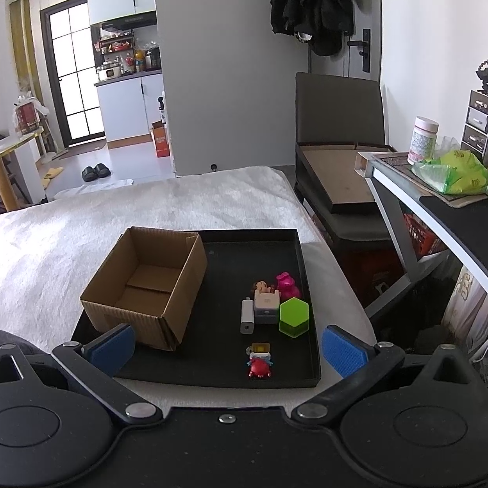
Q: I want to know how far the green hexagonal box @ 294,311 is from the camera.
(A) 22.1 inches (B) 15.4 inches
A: (B) 15.4 inches
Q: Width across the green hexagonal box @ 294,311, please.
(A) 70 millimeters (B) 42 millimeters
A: (B) 42 millimeters
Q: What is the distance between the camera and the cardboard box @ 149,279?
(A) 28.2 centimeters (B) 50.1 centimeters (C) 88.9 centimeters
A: (B) 50.1 centimeters
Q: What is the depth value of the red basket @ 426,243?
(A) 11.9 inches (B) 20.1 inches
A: (B) 20.1 inches
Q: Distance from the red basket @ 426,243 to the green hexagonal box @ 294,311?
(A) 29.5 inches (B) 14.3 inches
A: (B) 14.3 inches
